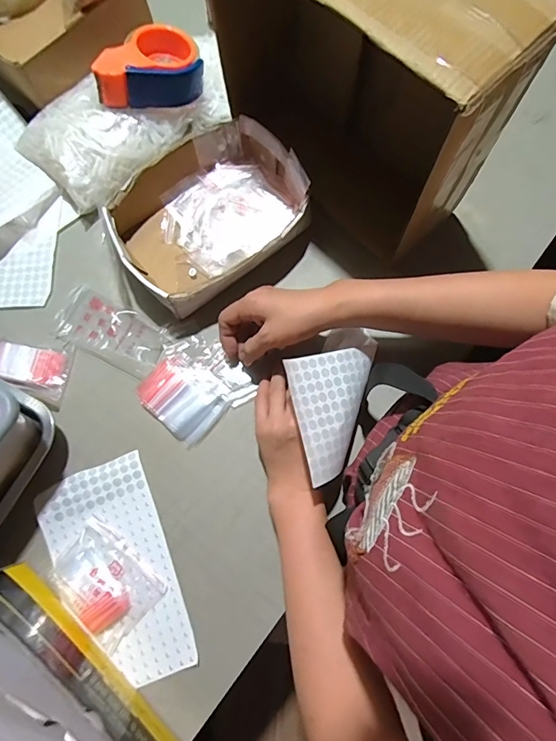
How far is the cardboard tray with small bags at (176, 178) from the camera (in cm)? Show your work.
Edges: (127, 270), (291, 149)
Actual span ~ 25.7 cm
Span in pixels = sqrt((291 - 127)**2 + (270 - 149)**2) = 204 px
Focal length ~ 420 px
Depth = focal length * actual span / span in pixels = 420 * 25.7 / 204 = 52.9 cm
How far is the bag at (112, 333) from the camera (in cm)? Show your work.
Edges: (62, 307), (160, 358)
Actual span ~ 13.8 cm
Span in pixels = sqrt((160 - 62)**2 + (358 - 307)**2) = 110 px
Depth = focal length * actual span / span in pixels = 420 * 13.8 / 110 = 52.7 cm
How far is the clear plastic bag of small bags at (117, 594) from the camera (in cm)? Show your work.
Edges: (65, 548), (140, 621)
Actual span ~ 11.2 cm
Span in pixels = sqrt((140 - 65)**2 + (621 - 548)**2) = 105 px
Depth = focal length * actual span / span in pixels = 420 * 11.2 / 105 = 44.8 cm
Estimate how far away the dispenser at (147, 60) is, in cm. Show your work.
Edges: (91, 65), (203, 65)
Actual span ~ 14.8 cm
Span in pixels = 203 - 91 = 112 px
Depth = focal length * actual span / span in pixels = 420 * 14.8 / 112 = 55.5 cm
